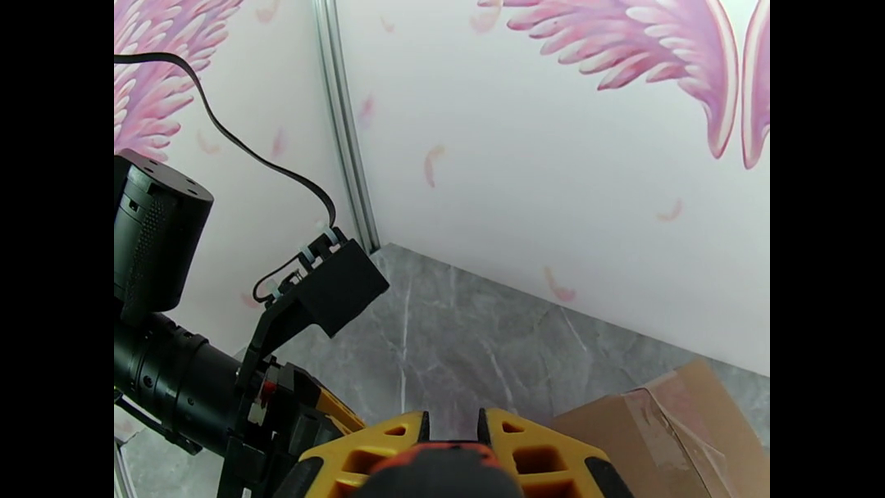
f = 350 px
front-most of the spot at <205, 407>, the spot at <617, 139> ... spot at <205, 407>
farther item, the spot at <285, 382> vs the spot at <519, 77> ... spot at <519, 77>
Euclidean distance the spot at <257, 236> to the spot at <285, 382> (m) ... 0.46
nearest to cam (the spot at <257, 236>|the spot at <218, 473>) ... spot at <218, 473>
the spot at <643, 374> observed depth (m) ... 0.36
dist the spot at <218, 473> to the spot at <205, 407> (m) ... 0.32
